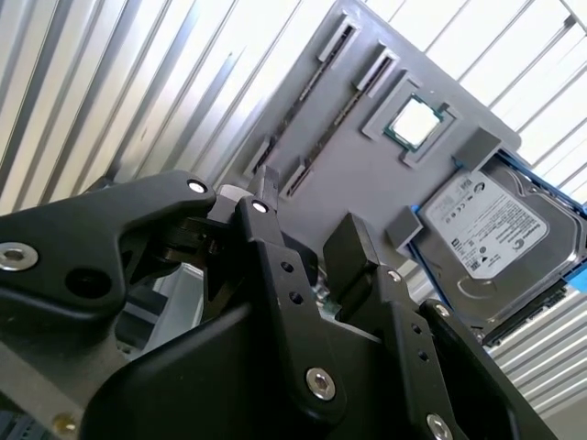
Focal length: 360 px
The distance from the camera to pixel (109, 112) comes out to 30.9cm.
The distance from the camera to pixel (196, 308) comes out to 29.2cm.
The distance separating pixel (528, 269) and pixel (217, 215) is roughly 21.1cm.
Comparing pixel (523, 256) with pixel (419, 299), the object at greater depth is pixel (419, 299).
Pixel (217, 215) appears at a camera distance of 10.8cm.
The distance from pixel (289, 317) to pixel (196, 308) is 23.8cm.
The distance between the lens and pixel (289, 317) is 7.3cm.
